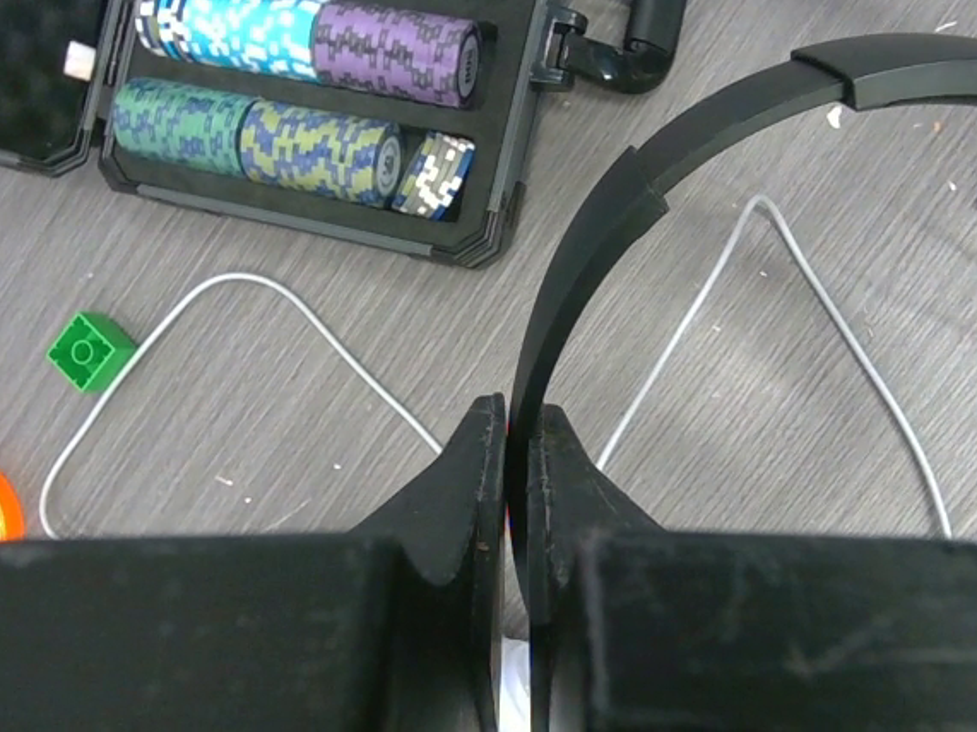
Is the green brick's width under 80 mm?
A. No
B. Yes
B
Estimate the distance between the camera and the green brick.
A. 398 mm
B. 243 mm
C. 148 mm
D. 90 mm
A
